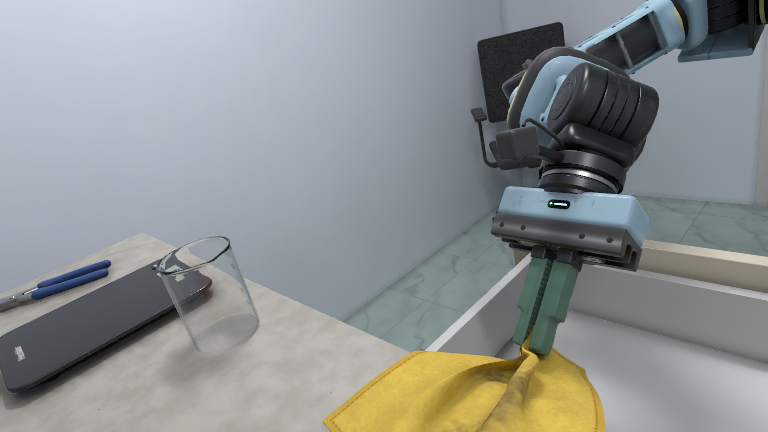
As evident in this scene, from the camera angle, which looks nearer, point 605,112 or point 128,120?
point 605,112

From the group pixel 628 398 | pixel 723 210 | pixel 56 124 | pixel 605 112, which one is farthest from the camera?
pixel 723 210

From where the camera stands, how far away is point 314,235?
191.7cm

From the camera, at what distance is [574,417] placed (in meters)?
0.294

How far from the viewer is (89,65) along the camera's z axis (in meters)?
1.305

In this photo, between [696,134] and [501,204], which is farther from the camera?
[696,134]

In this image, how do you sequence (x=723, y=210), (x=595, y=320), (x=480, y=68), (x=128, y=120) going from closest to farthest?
1. (x=595, y=320)
2. (x=128, y=120)
3. (x=723, y=210)
4. (x=480, y=68)

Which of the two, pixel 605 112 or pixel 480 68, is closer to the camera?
pixel 605 112

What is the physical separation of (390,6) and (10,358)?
194.1cm

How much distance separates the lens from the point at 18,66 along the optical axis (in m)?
1.198

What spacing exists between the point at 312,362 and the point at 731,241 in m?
2.187

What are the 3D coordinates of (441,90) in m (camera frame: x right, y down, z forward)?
(0.293, -0.639, 2.361)

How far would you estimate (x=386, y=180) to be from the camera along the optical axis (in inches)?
85.30

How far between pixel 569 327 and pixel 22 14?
1.467 metres

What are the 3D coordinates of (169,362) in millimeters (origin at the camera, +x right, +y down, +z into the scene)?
(-212, 145, 459)

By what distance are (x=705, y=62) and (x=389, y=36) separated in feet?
4.681

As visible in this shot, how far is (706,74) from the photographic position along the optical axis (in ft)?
6.904

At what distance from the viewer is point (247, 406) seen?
37.5 centimetres

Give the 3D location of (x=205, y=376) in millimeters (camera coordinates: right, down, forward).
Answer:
(-163, 147, 425)

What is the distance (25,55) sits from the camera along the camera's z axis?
3.955 feet

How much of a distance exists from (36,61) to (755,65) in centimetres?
261.5

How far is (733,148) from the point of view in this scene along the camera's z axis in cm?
215.1

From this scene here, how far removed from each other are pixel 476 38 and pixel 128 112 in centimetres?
181.1
